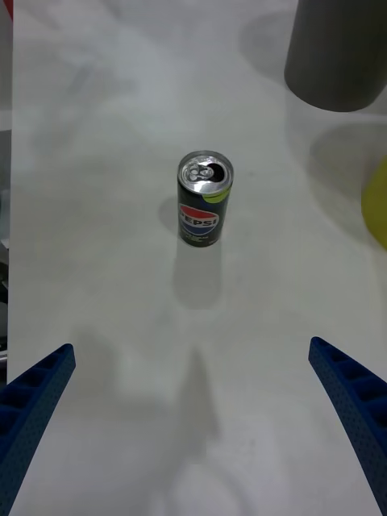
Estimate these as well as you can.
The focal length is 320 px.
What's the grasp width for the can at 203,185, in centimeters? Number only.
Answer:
4.6
